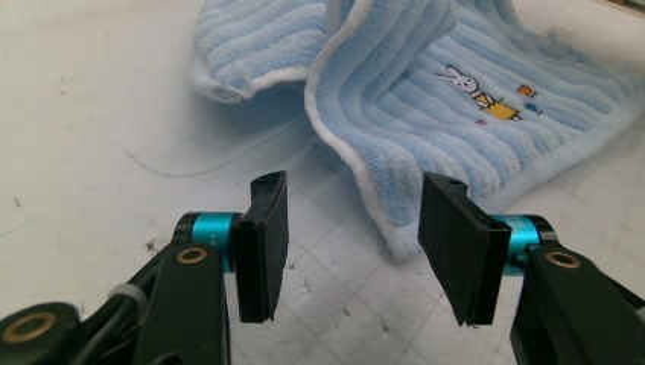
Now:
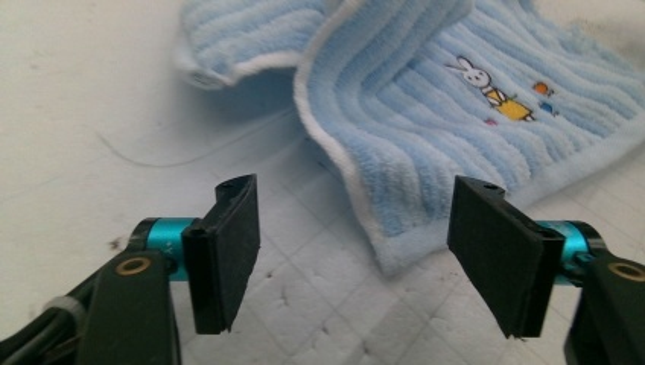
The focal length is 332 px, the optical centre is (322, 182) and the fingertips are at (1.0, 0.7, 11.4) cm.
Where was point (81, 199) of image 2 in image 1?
[115, 208]
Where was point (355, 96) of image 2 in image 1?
[357, 105]
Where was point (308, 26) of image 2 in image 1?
[312, 44]
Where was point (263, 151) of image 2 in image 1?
[277, 157]
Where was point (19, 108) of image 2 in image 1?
[51, 130]
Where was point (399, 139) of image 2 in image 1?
[400, 139]
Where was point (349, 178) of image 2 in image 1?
[359, 175]
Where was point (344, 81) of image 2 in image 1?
[347, 91]
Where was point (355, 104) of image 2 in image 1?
[357, 111]
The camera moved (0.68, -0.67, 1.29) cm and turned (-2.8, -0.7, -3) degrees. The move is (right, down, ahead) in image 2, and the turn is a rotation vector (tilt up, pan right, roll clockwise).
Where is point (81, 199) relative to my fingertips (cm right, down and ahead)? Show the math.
Match in image 1: (115, 208)
Lens distortion: small
Corrected for the turn = (115, 208) rotated by (2.8, 0.7, 3) degrees = (120, 181)
Disparity in x = 120 - 81 = 39 px
Pixels from centre = 120 - 322 = -202 px
Depth = (focal length * move right - pixels from centre * move ahead) / disparity = (332 * 0.68 - (-202) * 1.29) / 39 = (225.76 - (-260.58)) / 39 = 486.34 / 39 = 12.5 cm
Right of the camera = (x - centre x) * depth / focal length = (81 - 322) * 12.5 / 332 = -9.1 cm
Down from the camera = (y - centre y) * depth / focal length = (199 - 182) * 12.5 / 332 = 0.6 cm
Offset = (right, down, depth) - fingertips = (-9.1, 0.6, 12.5) - (1.0, 0.7, 11.4) = (-10.1, -0.1, 1.1) cm
Would closing now pinch that exact spot? no
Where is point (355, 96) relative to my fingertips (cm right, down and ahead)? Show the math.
Match in image 1: (357, 105)
Lens distortion: small
Corrected for the turn = (357, 105) rotated by (2.8, 0.7, 3) degrees = (366, 90)
Disparity in x = 366 - 355 = 11 px
Pixels from centre = 366 - 322 = 44 px
Depth = (focal length * move right - pixels from centre * move ahead) / disparity = (332 * 0.68 - 44 * 1.29) / 11 = (225.76 - 56.76) / 11 = 169 / 11 = 15.4 cm
Right of the camera = (x - centre x) * depth / focal length = (355 - 322) * 15.4 / 332 = 1.5 cm
Down from the camera = (y - centre y) * depth / focal length = (96 - 182) * 15.4 / 332 = -4.0 cm
Offset = (right, down, depth) - fingertips = (1.5, -4.0, 15.4) - (1.0, 0.7, 11.4) = (0.5, -4.7, 4.0) cm
Would closing now pinch that exact spot? no
